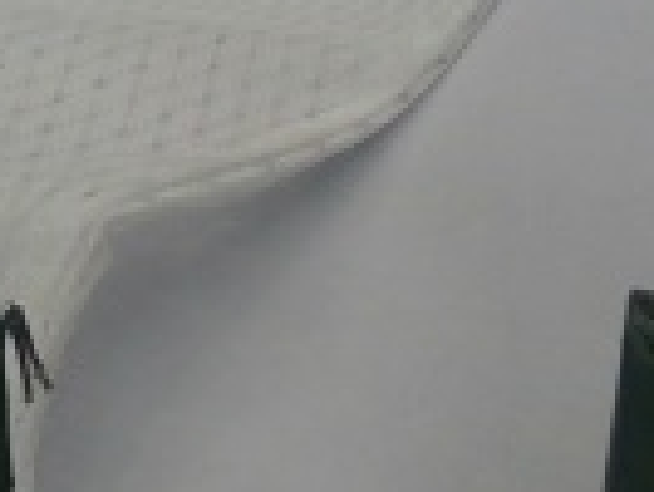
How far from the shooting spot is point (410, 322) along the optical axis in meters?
0.180

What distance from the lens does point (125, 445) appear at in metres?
0.171

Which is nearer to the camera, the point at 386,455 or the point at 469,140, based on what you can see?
the point at 386,455

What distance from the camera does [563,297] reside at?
0.590ft

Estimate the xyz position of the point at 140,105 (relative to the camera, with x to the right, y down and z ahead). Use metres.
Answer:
(-0.039, -0.028, 0.218)

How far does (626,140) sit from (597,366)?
0.048m

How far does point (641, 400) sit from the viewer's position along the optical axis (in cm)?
9.8

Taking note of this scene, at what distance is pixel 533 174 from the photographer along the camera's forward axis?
196 millimetres

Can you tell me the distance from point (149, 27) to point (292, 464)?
0.110 metres

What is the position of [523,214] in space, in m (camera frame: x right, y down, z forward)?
(0.034, -0.005, 0.191)

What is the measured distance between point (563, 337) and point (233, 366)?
2.11 inches

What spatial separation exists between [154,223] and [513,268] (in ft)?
0.212

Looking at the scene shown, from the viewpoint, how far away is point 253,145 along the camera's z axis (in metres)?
0.207

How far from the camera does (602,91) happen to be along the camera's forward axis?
0.679 feet

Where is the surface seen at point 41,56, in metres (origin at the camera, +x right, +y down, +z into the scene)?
(-0.063, -0.041, 0.231)

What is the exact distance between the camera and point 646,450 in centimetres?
9.7

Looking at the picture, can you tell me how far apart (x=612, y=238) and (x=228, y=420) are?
0.234ft

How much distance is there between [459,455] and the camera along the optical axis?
16.4 centimetres

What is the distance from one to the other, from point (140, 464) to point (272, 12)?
106mm
